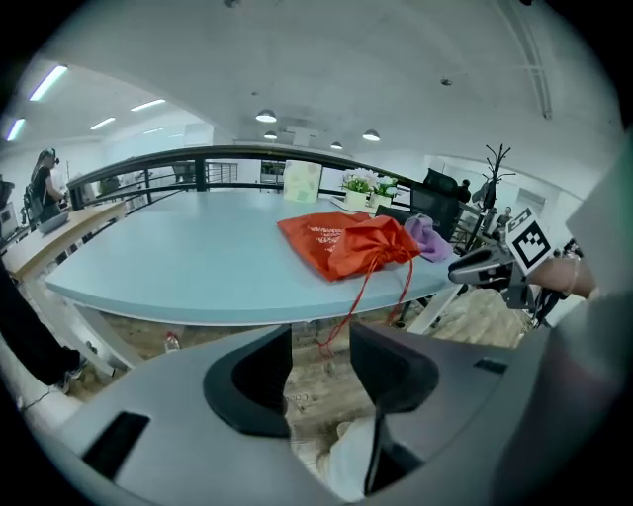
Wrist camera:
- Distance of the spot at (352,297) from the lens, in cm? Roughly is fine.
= 19
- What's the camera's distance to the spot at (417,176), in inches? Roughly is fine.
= 144
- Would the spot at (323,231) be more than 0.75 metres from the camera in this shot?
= no
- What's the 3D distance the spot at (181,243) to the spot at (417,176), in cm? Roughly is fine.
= 518
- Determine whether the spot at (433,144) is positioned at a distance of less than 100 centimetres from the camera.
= no
